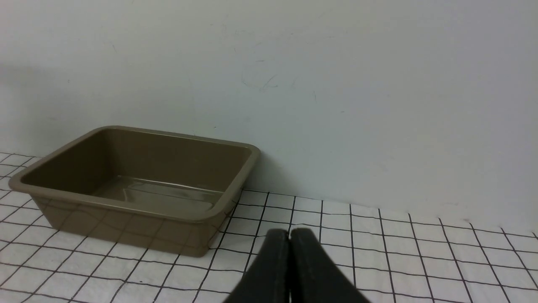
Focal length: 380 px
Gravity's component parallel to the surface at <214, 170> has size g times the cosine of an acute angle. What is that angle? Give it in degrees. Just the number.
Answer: 1
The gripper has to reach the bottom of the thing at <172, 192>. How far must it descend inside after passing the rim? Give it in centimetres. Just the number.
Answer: 10
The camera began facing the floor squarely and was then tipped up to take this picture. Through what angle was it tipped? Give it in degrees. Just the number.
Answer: 65
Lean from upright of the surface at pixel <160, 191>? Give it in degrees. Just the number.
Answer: 90
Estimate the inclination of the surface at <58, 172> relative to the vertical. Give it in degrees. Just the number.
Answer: 5
